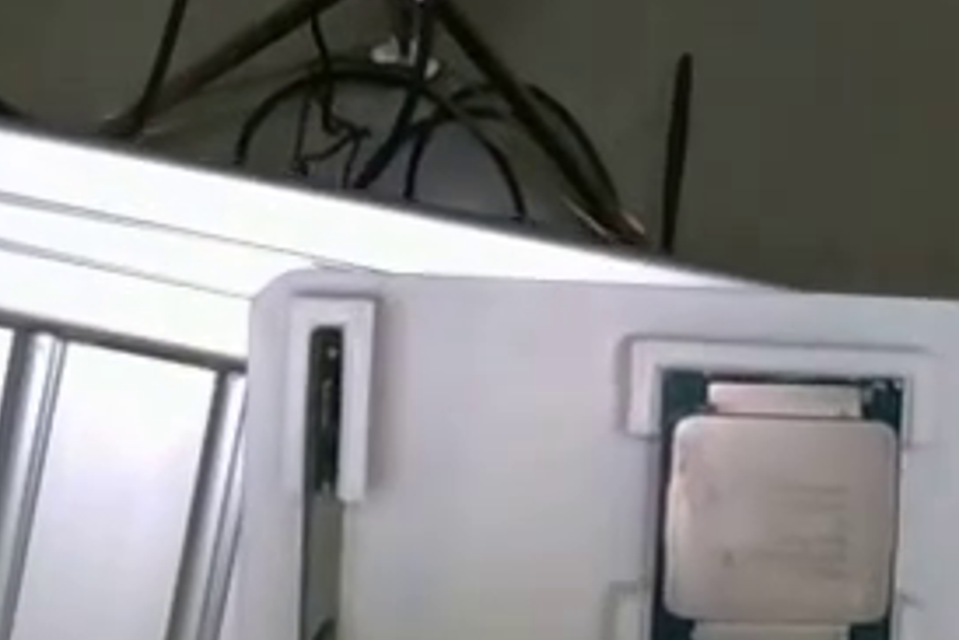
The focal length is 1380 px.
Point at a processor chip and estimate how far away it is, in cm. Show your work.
Position in the image: (778, 487)
Opposite edges: (664, 510), (898, 521)
Size in pixels = sqrt((898 - 664)^2 + (521 - 510)^2) = 234 px
Actual size: about 4.2 cm
Depth = focal length * actual size / size in pixels = 1380 * 4.2 / 234 = 24.8 cm
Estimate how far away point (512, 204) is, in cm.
111.2
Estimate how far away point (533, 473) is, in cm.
26.0
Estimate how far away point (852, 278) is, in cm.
112.5
